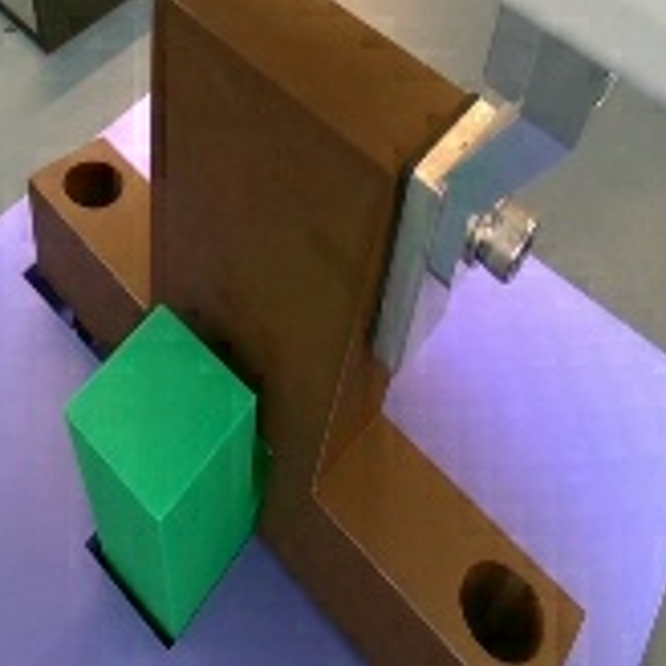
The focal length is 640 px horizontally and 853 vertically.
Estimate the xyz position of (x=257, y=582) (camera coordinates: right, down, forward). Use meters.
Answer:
(-0.021, 0.052, 0.175)

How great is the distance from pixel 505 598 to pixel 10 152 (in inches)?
11.13

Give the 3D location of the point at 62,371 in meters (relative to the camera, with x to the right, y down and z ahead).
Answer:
(-0.087, 0.009, 0.196)

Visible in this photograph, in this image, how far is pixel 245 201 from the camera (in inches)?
5.40

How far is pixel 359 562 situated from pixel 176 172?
84 millimetres

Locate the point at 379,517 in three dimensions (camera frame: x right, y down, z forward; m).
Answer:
(0.011, 0.035, 0.163)

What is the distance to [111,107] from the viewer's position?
13.27 inches

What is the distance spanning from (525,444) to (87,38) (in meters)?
0.301

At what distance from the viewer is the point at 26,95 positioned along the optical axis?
33.3 centimetres

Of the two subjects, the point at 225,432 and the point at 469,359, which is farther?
the point at 469,359

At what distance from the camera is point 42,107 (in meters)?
0.330

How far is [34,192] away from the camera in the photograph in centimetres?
20.1

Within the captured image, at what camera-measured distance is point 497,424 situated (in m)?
0.212

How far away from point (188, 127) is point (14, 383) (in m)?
0.097

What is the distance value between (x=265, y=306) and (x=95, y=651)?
83mm

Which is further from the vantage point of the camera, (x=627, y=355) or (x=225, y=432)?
(x=627, y=355)

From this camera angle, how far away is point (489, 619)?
0.578 ft

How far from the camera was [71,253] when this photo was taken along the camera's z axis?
0.201 metres

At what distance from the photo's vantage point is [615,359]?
0.231 meters

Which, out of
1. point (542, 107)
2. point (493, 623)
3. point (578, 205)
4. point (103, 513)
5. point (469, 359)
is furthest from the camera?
point (578, 205)

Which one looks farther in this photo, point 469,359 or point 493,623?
point 469,359

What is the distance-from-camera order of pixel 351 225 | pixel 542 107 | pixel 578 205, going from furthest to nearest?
pixel 578 205 → pixel 351 225 → pixel 542 107

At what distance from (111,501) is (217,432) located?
0.028 metres
